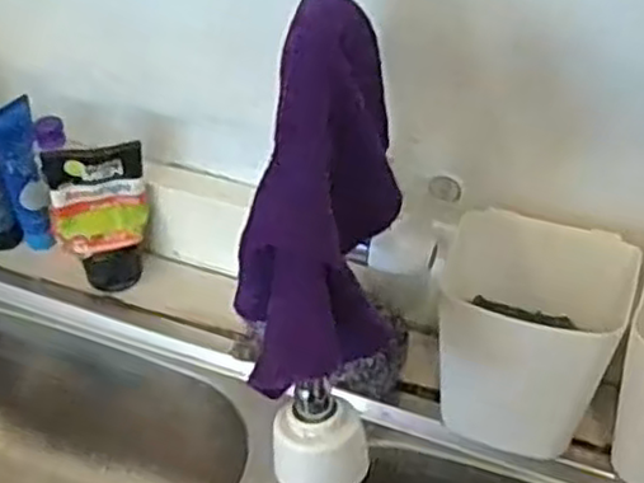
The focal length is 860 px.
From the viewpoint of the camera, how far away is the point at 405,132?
61.4cm

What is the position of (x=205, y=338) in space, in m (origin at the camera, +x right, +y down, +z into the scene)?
(-0.101, 0.084, 0.743)

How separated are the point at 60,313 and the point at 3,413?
108mm

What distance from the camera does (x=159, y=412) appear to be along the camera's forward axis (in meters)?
0.810

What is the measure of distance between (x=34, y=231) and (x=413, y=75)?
0.373m

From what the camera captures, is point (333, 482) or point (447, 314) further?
point (447, 314)

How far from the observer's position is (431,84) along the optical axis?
587 millimetres

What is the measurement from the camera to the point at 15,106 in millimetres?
686

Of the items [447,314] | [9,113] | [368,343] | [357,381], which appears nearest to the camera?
[368,343]

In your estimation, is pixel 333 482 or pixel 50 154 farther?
pixel 50 154

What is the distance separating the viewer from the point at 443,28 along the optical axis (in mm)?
559

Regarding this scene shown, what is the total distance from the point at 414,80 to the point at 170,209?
24.5 cm

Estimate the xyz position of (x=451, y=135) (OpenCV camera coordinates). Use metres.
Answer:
(0.090, -0.074, 0.603)

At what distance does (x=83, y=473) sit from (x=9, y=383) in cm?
11.3

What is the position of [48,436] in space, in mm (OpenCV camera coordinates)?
(-252, 180, 788)

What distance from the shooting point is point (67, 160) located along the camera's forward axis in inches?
25.56

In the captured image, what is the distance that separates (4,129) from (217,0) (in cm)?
20.7

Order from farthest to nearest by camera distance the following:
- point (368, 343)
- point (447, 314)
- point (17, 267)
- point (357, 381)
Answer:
1. point (17, 267)
2. point (357, 381)
3. point (447, 314)
4. point (368, 343)

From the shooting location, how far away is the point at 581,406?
21.62 inches

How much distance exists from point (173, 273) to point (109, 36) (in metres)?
0.208

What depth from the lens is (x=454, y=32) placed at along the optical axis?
55.8 centimetres

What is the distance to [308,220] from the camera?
1.319ft

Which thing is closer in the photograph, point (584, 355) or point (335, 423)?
point (335, 423)
